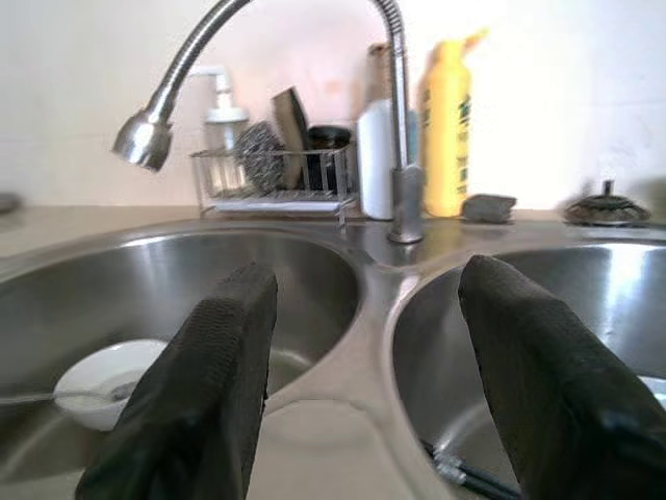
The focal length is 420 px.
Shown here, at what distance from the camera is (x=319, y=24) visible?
50.6cm

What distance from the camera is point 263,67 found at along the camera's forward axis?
54.3 centimetres

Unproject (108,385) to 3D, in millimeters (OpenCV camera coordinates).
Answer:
(-249, 158, 467)

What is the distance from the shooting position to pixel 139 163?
334 millimetres

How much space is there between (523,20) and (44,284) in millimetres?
587

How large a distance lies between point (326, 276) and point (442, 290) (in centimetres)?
13.0

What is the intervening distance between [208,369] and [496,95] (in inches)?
19.30

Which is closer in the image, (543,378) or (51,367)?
(543,378)

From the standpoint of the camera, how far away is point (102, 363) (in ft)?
1.572

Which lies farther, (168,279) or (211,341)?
(168,279)

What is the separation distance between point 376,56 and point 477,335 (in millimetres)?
432

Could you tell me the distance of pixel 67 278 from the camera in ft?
1.554

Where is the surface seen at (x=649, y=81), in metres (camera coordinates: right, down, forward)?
(0.323, -0.165, 0.429)

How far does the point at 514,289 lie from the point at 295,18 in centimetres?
52.3

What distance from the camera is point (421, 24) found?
469 mm

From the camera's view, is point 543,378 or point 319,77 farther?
point 319,77

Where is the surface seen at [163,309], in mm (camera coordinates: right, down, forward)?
(-208, 81, 519)

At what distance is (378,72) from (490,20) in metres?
0.129

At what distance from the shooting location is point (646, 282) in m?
0.375

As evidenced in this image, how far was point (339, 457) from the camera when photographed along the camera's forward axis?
0.591 feet

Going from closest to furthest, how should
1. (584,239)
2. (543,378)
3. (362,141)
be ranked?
1. (543,378)
2. (584,239)
3. (362,141)

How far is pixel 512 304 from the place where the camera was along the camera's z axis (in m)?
0.075

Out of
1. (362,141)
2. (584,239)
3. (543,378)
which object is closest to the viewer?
(543,378)
